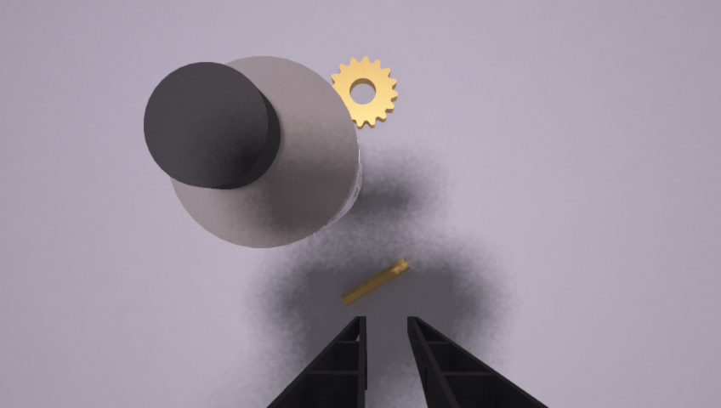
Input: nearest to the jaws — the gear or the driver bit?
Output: driver bit
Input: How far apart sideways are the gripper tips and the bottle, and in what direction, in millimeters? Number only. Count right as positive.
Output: -37
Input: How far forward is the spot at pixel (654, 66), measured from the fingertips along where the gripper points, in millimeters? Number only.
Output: 114
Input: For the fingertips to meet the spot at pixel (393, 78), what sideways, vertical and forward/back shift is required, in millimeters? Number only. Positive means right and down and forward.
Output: [+11, -118, +116]
